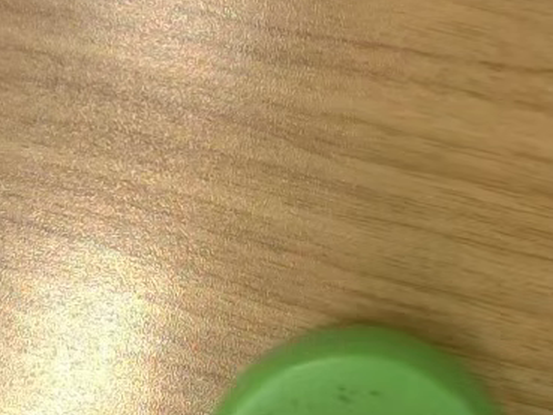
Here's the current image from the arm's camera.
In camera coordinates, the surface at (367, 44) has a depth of 4.3 inches.
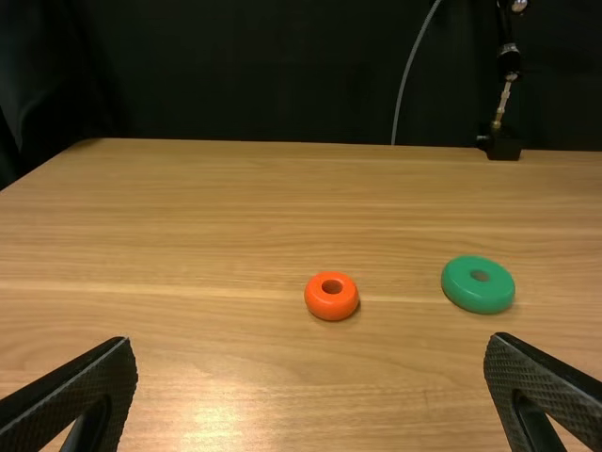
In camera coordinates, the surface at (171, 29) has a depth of 24.1 inches.
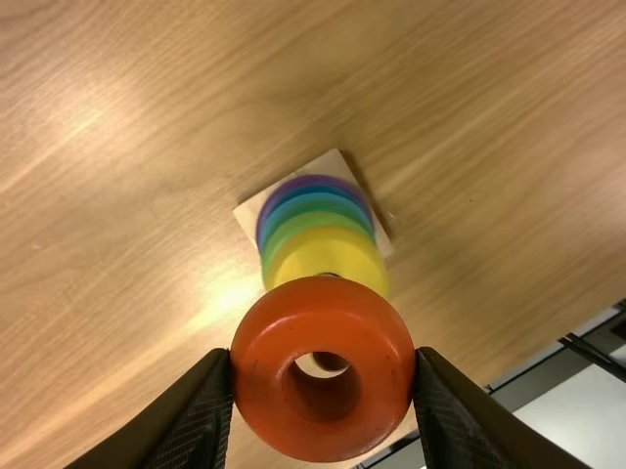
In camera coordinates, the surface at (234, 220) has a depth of 11.1 inches.
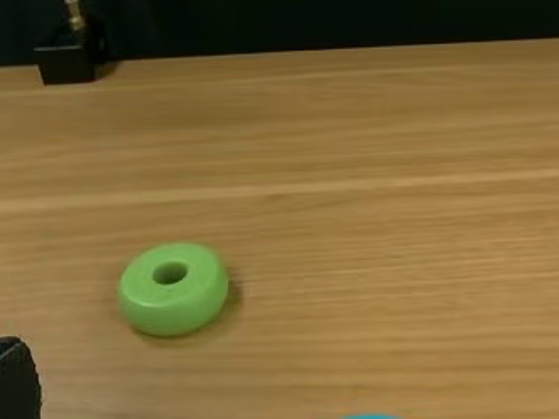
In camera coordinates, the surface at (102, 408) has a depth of 11.9 inches.
